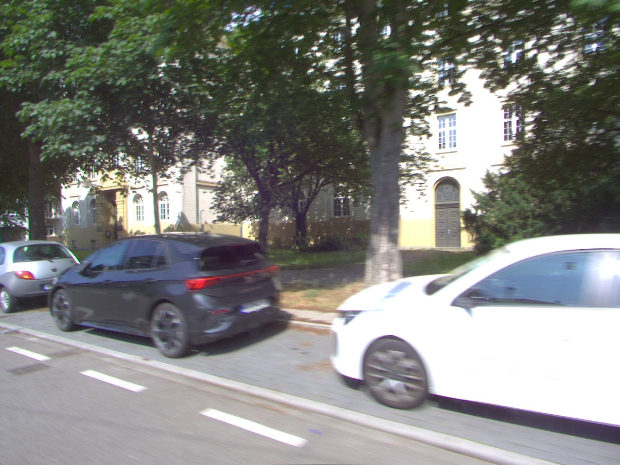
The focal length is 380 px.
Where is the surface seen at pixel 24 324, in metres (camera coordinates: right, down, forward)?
(-5.09, 1.59, 6.90)

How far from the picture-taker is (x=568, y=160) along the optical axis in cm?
1208

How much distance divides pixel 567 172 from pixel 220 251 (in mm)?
11833

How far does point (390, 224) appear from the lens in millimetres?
7412

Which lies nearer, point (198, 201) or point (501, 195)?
point (501, 195)

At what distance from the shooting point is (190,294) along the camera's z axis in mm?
4565

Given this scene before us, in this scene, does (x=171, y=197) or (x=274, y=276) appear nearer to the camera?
(x=274, y=276)

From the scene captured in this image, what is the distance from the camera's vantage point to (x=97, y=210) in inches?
1372

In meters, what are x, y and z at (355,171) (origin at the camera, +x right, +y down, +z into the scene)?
(1.76, -2.30, 14.87)

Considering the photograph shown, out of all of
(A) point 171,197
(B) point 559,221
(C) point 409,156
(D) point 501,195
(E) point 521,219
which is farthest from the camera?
(A) point 171,197

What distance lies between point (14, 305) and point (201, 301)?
590 cm

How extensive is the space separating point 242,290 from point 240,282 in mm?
134

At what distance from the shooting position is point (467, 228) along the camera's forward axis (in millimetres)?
20028

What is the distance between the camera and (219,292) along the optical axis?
190 inches

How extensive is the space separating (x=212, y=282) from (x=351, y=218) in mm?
24521

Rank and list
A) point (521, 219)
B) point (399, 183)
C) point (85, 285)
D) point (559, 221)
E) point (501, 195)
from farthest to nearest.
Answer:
point (501, 195) → point (521, 219) → point (559, 221) → point (399, 183) → point (85, 285)

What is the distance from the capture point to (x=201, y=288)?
4.72m

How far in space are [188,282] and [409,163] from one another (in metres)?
10.0

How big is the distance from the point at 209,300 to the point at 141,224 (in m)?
30.6

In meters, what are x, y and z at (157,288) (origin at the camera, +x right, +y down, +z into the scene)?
(-1.97, 0.69, 4.94)

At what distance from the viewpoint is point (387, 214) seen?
7.41m

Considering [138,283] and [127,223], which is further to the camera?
[127,223]

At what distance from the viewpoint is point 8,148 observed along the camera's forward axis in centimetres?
1665
